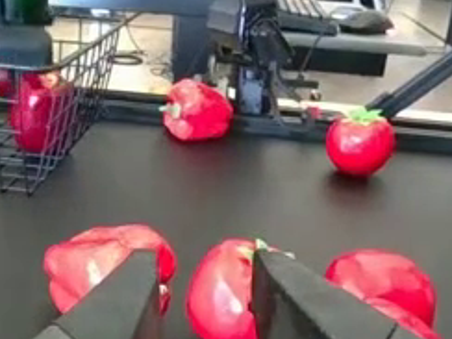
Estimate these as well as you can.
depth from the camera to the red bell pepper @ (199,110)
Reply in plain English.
Estimated at 68.8 cm.
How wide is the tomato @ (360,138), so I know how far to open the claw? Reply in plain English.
Just about 6.9 cm.
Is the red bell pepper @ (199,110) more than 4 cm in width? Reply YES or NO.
YES
